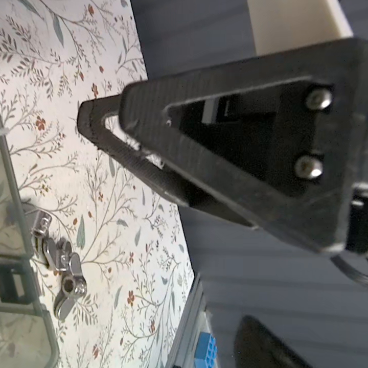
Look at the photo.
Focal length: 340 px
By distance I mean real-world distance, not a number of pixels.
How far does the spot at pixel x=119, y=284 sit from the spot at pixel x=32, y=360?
Looks like 20.3 centimetres.
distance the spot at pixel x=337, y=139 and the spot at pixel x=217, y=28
Estimated: 52.3 centimetres.
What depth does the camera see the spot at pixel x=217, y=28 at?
The camera is 60.6 centimetres from the spot at pixel x=217, y=28.
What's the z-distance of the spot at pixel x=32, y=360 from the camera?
Approximately 22.7 centimetres.
